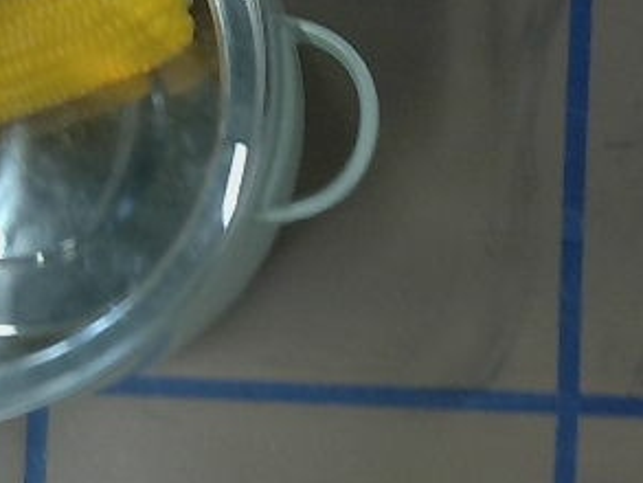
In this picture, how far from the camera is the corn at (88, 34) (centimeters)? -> 37.6 centimeters
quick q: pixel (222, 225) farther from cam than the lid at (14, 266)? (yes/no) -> no
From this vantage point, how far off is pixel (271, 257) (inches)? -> 18.3 inches
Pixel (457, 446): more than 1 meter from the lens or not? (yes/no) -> no
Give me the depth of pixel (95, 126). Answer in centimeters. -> 42.1 centimeters
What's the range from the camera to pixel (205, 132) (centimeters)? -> 40.6 centimeters
